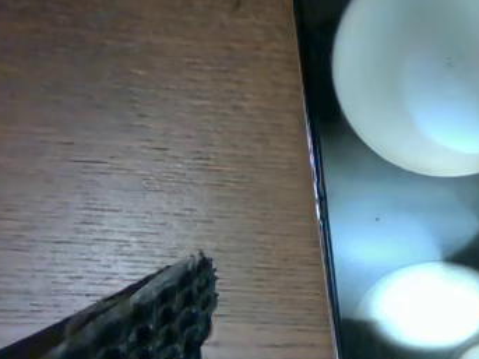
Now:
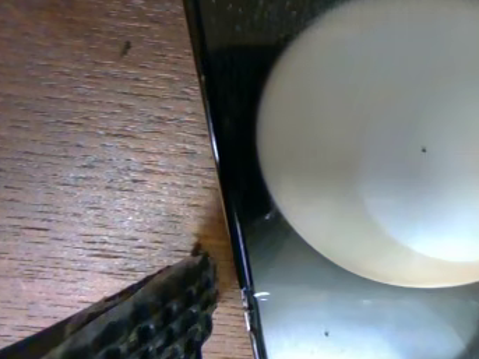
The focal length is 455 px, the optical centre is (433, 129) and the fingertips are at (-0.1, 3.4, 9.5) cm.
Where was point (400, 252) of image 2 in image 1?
[433, 147]
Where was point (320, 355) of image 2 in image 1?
[372, 238]
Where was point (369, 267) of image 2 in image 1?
[411, 162]
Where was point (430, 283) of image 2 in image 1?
[454, 172]
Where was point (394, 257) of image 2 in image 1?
[429, 152]
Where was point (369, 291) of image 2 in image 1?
[410, 182]
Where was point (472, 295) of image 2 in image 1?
out of view
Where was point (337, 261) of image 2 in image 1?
[387, 159]
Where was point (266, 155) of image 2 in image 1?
[338, 77]
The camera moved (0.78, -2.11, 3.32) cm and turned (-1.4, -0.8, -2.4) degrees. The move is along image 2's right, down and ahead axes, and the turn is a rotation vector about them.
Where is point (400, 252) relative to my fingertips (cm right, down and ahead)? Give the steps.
Same point in image 1: (433, 147)
Lens distortion: small
With the camera's turn undone = (433, 147) rotated by (1.4, 0.8, 2.4) degrees = (439, 136)
Disparity in y = 136 - 252 = -116 px
Pixels from centre = 136 - 129 = 7 px
Depth = (focal length * move down - pixels from centre * move ahead) / disparity = (455 * (-2.11) - 7 * 3.32) / (-116) = (-960.05 - 23.24) / (-116) = -983.29 / (-116) = 8.5 cm
Right of the camera = (x - centre x) * depth / focal length = (400 - 433) * 8.5 / 455 = -0.6 cm
Down from the camera = (y - centre y) * depth / focal length = (252 - 129) * 8.5 / 455 = 2.3 cm
Offset = (right, down, depth) - fingertips = (-0.6, 2.3, 8.5) - (-0.1, 3.4, 9.5) = (-0.5, -1.1, -1.0) cm
Would closing now pinch that exact spot? maybe
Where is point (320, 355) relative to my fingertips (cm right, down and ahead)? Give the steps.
Same point in image 1: (372, 238)
Lens distortion: small
With the camera's turn undone = (372, 238) rotated by (1.4, 0.8, 2.4) degrees = (375, 224)
Disparity in y = 224 - 355 = -131 px
Pixels from centre = 224 - 129 = 95 px
Depth = (focal length * move down - pixels from centre * move ahead) / disparity = (455 * (-2.11) - 95 * 3.32) / (-131) = (-960.05 - 315.4) / (-131) = -1275.45 / (-131) = 9.7 cm
Right of the camera = (x - centre x) * depth / focal length = (320 - 433) * 9.7 / 455 = -2.4 cm
Down from the camera = (y - centre y) * depth / focal length = (355 - 129) * 9.7 / 455 = 4.8 cm
Offset = (right, down, depth) - fingertips = (-2.4, 4.8, 9.7) - (-0.1, 3.4, 9.5) = (-2.3, 1.4, 0.2) cm
Would closing now pinch that exact spot? maybe
